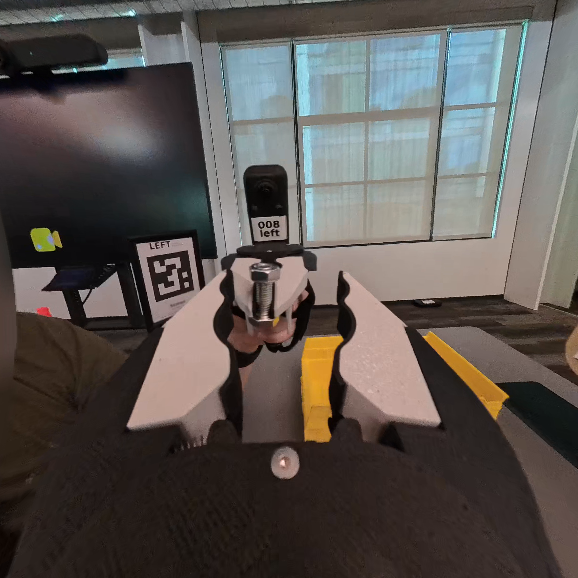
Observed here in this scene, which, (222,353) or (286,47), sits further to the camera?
(286,47)

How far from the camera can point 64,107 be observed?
4.083 ft

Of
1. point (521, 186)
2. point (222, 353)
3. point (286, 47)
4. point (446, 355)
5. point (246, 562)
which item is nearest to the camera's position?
point (246, 562)

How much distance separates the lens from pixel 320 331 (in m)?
2.498

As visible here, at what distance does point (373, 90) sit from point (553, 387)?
10.182 ft

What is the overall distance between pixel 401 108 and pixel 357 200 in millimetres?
1001

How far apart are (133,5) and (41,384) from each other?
110.29 inches

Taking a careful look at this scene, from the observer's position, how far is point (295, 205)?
2.882m

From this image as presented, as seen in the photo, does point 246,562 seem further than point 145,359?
No

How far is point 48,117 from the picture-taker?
4.122ft

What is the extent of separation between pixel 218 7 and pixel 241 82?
68.3cm

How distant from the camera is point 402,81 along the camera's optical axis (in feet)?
8.419

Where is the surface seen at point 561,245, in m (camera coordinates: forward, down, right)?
(2.621, -0.464, 2.890)

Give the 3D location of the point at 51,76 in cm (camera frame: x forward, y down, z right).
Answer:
(120.9, -103.0, -115.4)

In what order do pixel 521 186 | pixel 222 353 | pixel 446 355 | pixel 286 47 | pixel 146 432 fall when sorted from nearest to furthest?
1. pixel 146 432
2. pixel 222 353
3. pixel 446 355
4. pixel 286 47
5. pixel 521 186

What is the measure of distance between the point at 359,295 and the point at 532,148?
3.838 meters

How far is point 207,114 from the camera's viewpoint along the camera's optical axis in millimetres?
2524

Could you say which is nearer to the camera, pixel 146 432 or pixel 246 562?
pixel 246 562

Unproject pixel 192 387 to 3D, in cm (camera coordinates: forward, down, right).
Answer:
(6.8, 2.8, -2.7)

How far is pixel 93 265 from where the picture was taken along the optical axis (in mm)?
1488

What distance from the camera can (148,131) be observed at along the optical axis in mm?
1281

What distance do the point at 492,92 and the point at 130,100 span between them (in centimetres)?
337.9

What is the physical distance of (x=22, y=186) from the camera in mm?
1351
